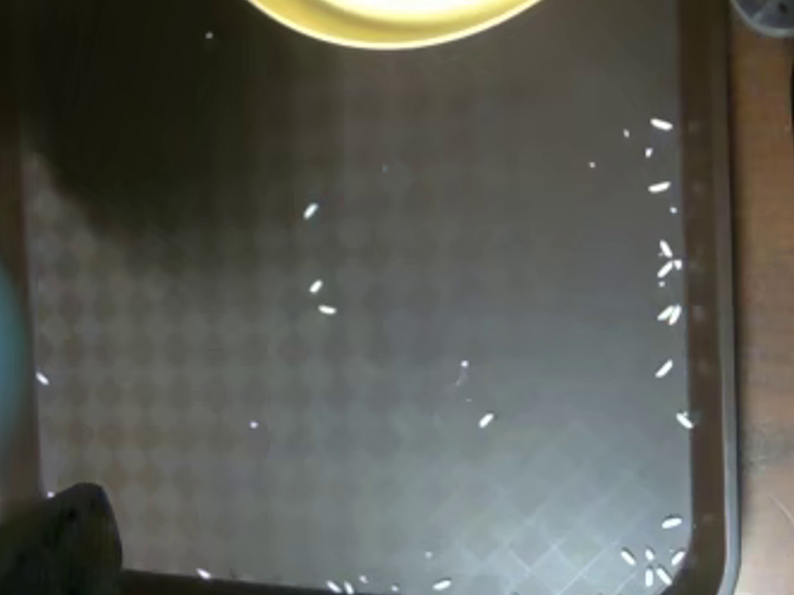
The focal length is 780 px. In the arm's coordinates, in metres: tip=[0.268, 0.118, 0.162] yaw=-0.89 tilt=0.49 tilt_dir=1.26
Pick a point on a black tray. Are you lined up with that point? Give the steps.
Black tray: at (276, 433)
Where the gripper would land: (637, 368)
Offset right in the picture ≈ -0.136 m
Offset up in the picture ≈ -0.031 m
Picture right, in the arm's axes = (cos(yaw), sin(yaw)) = (cos(-0.89), sin(-0.89)) = (0.629, -0.777)
Picture up, in the arm's axes = (-sin(yaw), cos(yaw)) = (0.777, 0.629)
Move = offset right × picture right + offset up × picture up = -0.136 × (0.629, -0.777) + (-0.031) × (0.777, 0.629) = (-0.110, 0.086) m
Goal = tip + move = (0.268, 0.118) + (-0.110, 0.086) = (0.158, 0.204) m
Distance to move = √((-0.110)² + 0.086²) = 0.140 m
Lined up (within 0.02 m)? 0.140 ≥ 0.02, so no
